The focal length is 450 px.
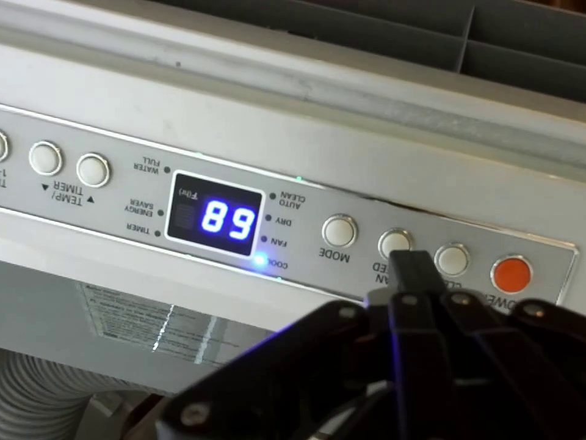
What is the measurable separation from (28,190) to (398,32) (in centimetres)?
20.0

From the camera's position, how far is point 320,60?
19.7cm

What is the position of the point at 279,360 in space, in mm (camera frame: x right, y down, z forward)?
(-3, 31, 100)

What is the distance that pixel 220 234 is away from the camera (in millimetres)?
208

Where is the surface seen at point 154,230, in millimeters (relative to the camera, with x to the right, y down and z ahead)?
(-63, 5, 213)

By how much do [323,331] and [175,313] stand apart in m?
0.164

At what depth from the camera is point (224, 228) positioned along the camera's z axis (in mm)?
207

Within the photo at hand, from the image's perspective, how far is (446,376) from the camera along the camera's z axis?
8.6cm

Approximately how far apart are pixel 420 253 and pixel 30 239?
0.182 metres

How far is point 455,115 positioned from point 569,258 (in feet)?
0.260

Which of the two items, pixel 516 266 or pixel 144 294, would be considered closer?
pixel 516 266

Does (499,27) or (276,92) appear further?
(499,27)

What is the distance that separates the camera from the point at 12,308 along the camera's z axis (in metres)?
0.301

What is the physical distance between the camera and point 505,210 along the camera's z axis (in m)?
0.185

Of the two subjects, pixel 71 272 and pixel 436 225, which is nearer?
pixel 436 225

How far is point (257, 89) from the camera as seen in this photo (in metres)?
0.206

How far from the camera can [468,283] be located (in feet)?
0.635
